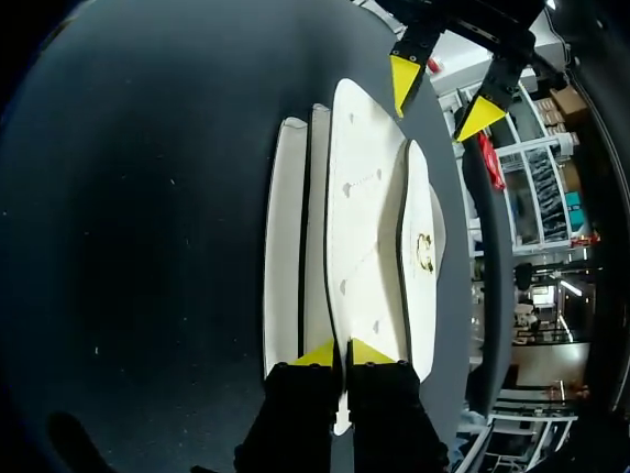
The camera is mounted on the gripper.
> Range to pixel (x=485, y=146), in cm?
80.0 centimeters
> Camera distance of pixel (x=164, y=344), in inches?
3.7 inches
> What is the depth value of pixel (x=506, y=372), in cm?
85.0 centimeters
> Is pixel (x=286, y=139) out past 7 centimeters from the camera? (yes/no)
yes
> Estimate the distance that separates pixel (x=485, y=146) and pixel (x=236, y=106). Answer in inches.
43.5 inches
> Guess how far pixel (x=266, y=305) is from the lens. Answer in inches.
5.3 inches
